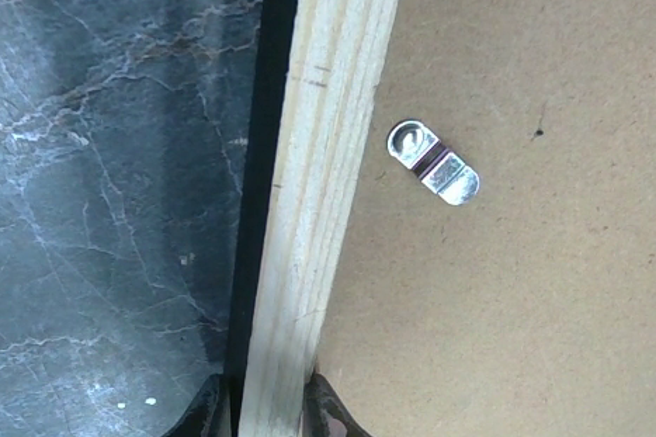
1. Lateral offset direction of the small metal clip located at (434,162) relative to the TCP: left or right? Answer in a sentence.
From the hand's current position, the small metal clip located at (434,162) is to the right.
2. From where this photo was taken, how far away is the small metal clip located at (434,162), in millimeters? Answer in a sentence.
The small metal clip located at (434,162) has a depth from the camera of 125 mm.
